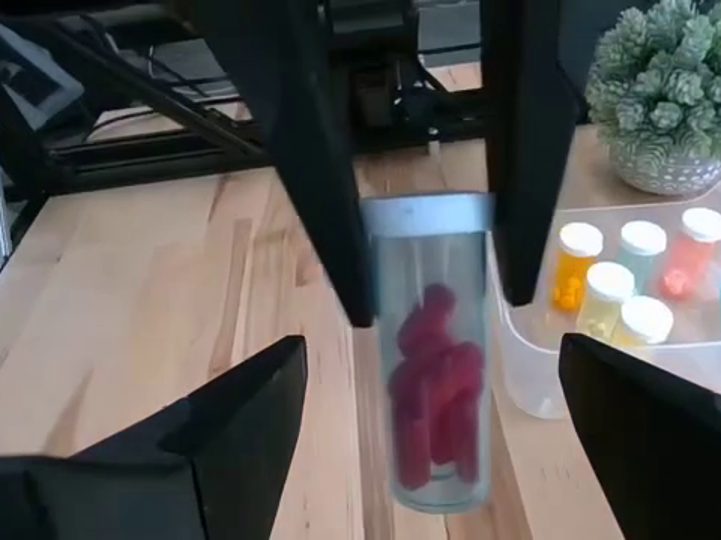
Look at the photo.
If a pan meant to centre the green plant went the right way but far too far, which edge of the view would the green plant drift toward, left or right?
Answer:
left
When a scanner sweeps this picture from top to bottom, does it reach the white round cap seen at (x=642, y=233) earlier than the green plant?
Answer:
no
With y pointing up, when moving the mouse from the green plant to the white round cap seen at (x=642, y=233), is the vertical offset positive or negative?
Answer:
negative
